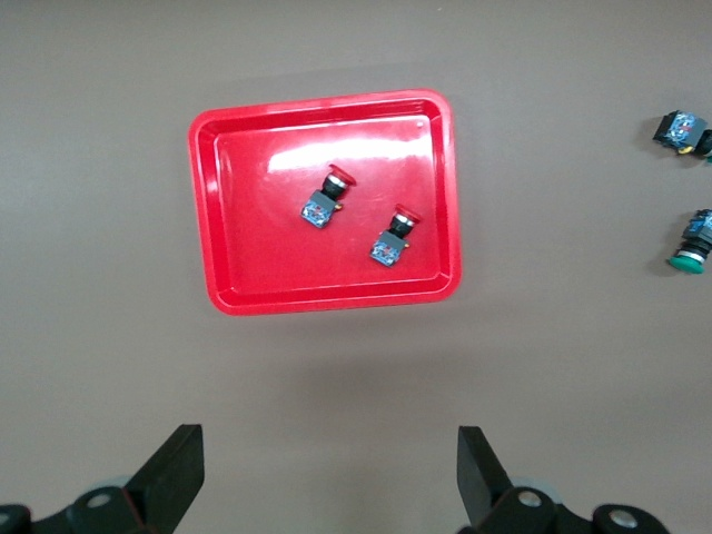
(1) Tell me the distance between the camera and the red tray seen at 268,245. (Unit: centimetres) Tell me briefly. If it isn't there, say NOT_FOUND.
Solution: Roughly 58.3 centimeters from the viewpoint.
